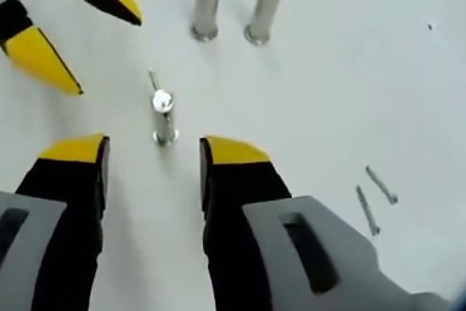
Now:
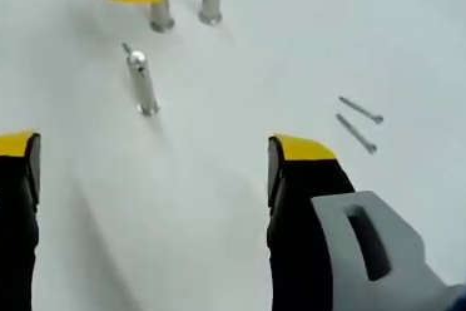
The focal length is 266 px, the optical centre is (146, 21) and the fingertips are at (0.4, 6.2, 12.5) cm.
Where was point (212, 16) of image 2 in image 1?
[259, 36]
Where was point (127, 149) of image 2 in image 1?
[132, 180]
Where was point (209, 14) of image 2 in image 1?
[257, 33]
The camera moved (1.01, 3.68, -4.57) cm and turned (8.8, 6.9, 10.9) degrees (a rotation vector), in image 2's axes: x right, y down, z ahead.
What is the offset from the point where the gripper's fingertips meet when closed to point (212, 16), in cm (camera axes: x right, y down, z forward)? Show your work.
In image 1: (259, 36)
Lens distortion: small
Without the rotation = (259, 36) rotated by (-8.8, -6.9, -10.9) degrees = (229, 58)
Disparity in y = 58 - 16 = 42 px
Pixels from centre = 58 - 21 = 37 px
Depth = (focal length · move down - pixels from centre · move ahead) / disparity = (266 · 3.68 - 37 · (-4.57)) / 42 = (978.88 - (-169.09)) / 42 = 1147.97 / 42 = 27.3 cm
Right of the camera = (x - centre x) · depth / focal length = (212 - 146) · 27.3 / 266 = 6.8 cm
Down from the camera = (y - centre y) · depth / focal length = (16 - 21) · 27.3 / 266 = -0.5 cm
From the fingertips = (right, down, depth) - fingertips = (6.8, -0.5, 27.3) - (0.4, 6.2, 12.5) = (6.4, -6.7, 14.8) cm
Between the fingers? no
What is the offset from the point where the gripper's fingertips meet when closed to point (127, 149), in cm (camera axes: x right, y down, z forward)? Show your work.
In image 1: (132, 180)
Lens distortion: too large to triangulate
Estimated depth ≈ 18.9 cm
Right of the camera ≈ -1.5 cm
Down from the camera ≈ 9.9 cm
From the fingertips = (right, down, depth) - fingertips = (-1.5, 9.9, 18.9) - (0.4, 6.2, 12.5) = (-1.9, 3.7, 6.4) cm
Between the fingers? no
